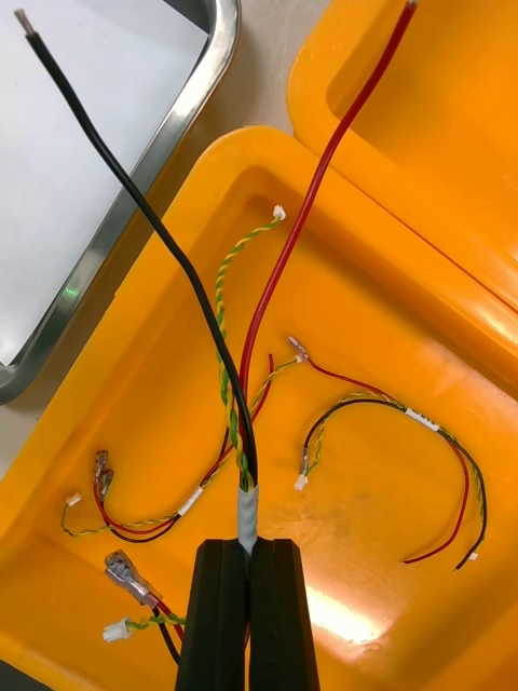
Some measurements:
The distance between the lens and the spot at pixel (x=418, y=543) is 282 mm.
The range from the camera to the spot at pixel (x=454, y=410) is 257 mm.
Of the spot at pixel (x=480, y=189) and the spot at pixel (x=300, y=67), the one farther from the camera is the spot at pixel (x=480, y=189).
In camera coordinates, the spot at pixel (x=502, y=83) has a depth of 214 mm.
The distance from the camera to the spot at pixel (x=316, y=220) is 193 mm.
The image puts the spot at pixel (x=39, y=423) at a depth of 200 mm.
